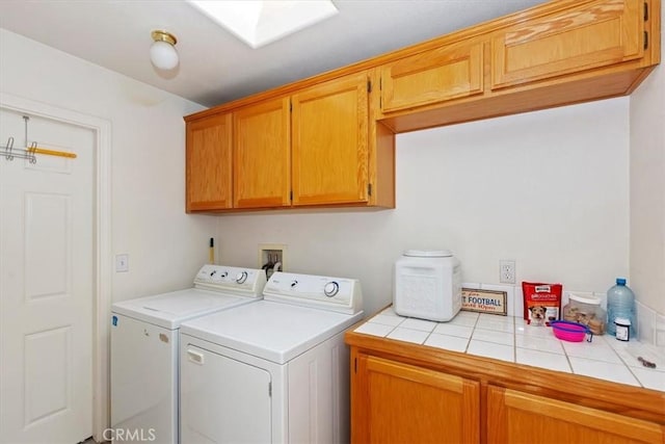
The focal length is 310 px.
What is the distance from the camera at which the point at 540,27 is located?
123 cm

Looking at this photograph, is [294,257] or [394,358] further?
[294,257]

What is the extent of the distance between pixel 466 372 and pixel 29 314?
2.26 metres

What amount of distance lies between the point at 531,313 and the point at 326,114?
1.46 meters

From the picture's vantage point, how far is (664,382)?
0.89 metres

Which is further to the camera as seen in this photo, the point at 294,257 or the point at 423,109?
the point at 294,257

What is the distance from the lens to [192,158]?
7.91ft

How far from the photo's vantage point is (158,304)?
6.25 ft

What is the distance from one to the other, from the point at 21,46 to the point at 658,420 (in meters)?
3.06

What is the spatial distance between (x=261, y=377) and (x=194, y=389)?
1.53 ft

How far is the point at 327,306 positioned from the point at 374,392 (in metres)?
0.56

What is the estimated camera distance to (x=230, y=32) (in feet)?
5.16

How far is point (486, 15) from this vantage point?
1463 millimetres

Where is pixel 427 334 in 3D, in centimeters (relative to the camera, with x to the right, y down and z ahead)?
(41, 48, 133)

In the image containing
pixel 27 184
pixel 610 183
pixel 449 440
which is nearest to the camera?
pixel 449 440

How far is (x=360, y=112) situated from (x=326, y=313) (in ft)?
3.67

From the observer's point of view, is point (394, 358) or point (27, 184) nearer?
point (394, 358)

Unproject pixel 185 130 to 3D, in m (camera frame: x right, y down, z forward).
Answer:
(-1.17, -0.73, 2.45)

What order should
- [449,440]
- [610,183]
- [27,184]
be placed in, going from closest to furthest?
[449,440] → [610,183] → [27,184]

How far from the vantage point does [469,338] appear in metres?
1.28

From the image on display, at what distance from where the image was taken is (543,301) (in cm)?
145

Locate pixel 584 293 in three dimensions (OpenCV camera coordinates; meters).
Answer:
(1.18, 0.34, 1.44)

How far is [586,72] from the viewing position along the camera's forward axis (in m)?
1.18
